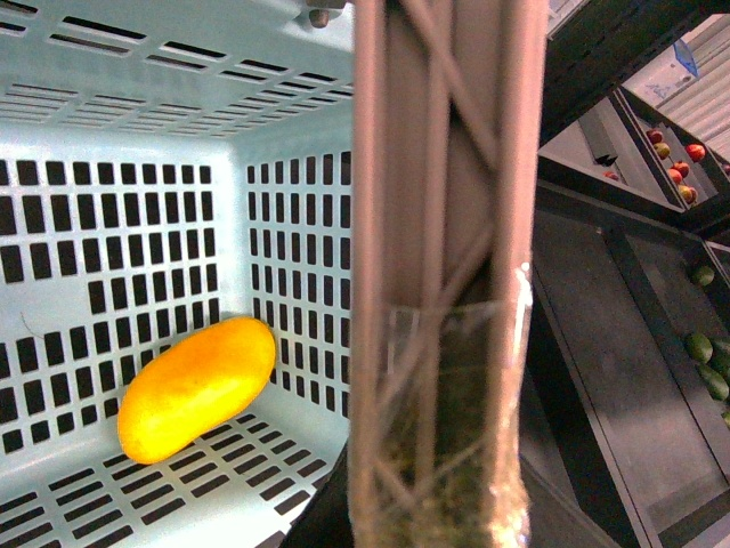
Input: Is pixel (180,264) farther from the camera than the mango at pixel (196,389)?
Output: Yep.
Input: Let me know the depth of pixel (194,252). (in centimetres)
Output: 33.1 centimetres.
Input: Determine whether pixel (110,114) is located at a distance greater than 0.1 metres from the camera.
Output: Yep.
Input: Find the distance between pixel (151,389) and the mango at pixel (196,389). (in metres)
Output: 0.026 metres.
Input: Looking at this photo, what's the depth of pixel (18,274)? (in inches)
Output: 10.2 inches.
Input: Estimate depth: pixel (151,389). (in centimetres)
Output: 27.0 centimetres.
